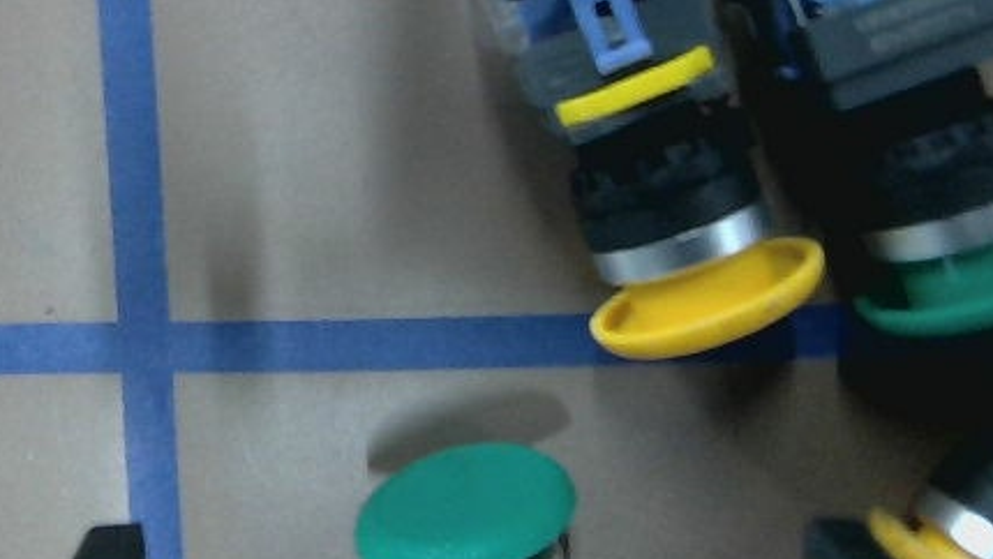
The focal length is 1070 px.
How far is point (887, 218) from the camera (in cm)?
17.0
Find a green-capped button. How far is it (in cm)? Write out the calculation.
Position in the image: (465, 513)
Opposite edges: (361, 516), (571, 516)
Apparent size = 571 - 361 = 210 px
True size ≈ 3.6 cm
Depth = focal length · true size / apparent size = 1070 · 3.6 / 210 = 18.3 cm
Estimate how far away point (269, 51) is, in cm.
20.0
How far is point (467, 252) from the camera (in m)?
0.201
